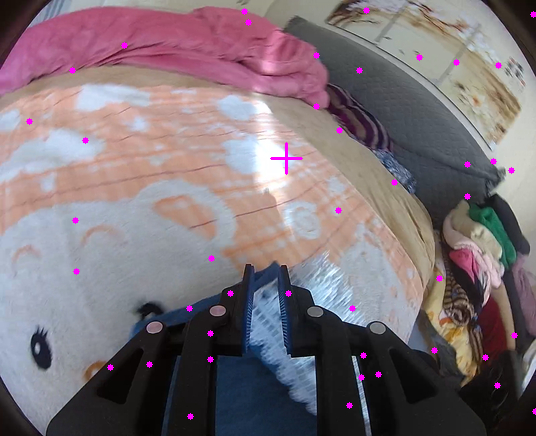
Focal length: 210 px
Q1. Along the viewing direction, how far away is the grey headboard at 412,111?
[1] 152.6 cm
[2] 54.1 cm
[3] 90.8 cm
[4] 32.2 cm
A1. 3

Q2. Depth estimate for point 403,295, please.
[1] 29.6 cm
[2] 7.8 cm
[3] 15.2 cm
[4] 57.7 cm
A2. 1

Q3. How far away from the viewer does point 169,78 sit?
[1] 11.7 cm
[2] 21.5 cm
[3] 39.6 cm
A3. 3

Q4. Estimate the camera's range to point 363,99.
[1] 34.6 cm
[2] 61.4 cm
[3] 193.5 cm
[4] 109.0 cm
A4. 4

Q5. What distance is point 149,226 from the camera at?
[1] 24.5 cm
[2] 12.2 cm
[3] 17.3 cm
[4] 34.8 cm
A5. 3

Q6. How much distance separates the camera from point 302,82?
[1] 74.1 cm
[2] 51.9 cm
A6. 1

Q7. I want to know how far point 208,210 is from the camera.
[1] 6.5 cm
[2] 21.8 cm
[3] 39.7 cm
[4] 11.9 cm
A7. 2

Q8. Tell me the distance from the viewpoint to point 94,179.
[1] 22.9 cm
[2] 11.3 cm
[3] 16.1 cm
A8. 3

